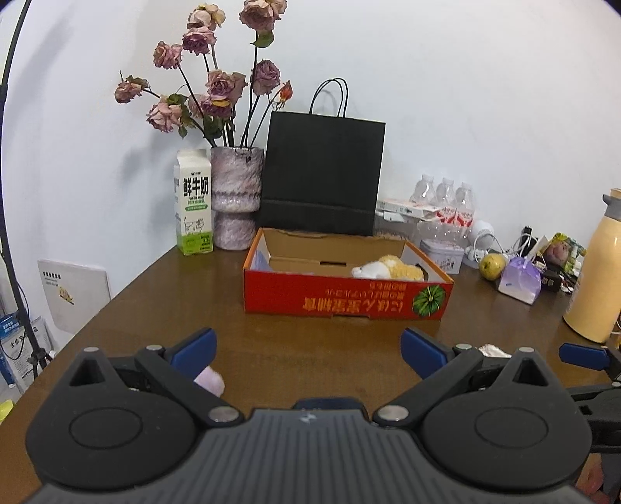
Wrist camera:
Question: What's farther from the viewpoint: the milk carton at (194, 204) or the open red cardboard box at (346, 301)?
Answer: milk carton

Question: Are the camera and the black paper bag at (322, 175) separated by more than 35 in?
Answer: no

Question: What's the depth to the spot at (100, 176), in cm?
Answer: 69.9

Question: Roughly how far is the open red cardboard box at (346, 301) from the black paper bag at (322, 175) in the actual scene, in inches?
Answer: 12.1

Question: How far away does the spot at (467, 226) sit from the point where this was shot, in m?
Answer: 0.700

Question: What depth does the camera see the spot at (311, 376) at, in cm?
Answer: 31.0

